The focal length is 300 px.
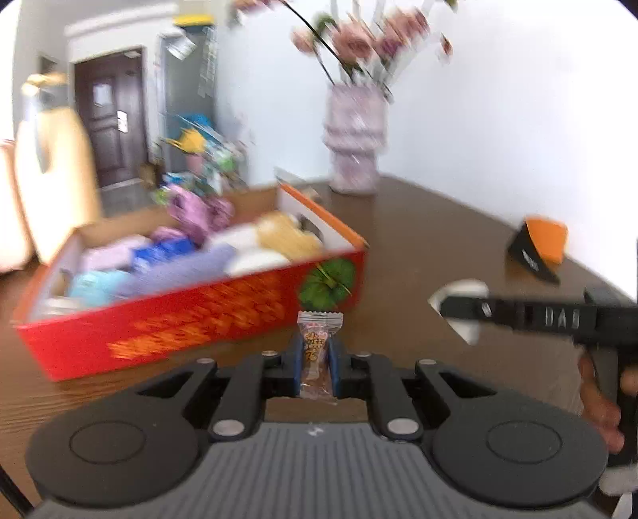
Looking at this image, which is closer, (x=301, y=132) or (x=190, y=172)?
(x=301, y=132)

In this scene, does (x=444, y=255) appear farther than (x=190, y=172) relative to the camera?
No

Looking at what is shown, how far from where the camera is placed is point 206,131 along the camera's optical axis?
6.986 ft

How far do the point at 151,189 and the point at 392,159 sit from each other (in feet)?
11.53

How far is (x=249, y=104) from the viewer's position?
1718mm

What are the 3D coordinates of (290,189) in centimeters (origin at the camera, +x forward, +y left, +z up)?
(40.7, 3.8, 11.0)

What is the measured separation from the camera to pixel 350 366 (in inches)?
3.91

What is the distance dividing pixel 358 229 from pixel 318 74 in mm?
911

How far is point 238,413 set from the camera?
0.208 feet

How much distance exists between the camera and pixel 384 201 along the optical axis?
58.7 centimetres

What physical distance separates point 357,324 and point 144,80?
4753 millimetres

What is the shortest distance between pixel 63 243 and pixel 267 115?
1.50m

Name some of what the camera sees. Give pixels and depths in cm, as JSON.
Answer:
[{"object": "table", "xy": [418, 247], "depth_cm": 41.6}, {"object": "red box", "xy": [191, 319], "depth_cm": 21.8}]

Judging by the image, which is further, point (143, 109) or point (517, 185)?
point (143, 109)

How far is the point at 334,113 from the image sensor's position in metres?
0.55

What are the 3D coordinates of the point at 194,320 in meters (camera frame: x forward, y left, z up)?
(0.220, 0.097, -0.042)

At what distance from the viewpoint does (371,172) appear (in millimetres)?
617

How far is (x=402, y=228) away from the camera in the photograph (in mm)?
476
